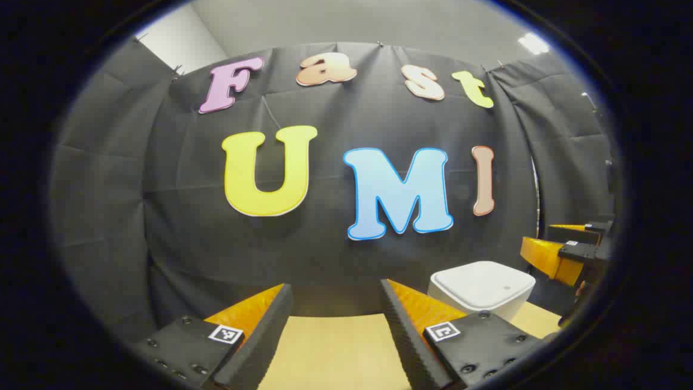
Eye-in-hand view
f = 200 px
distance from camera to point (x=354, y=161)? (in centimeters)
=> Around 61 cm.
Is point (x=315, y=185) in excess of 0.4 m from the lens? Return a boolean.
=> True
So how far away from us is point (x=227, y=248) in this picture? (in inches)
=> Roughly 22 in from the viewpoint.
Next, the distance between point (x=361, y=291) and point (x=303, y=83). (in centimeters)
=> Best guess: 89 cm.
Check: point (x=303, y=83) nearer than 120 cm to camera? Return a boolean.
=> True
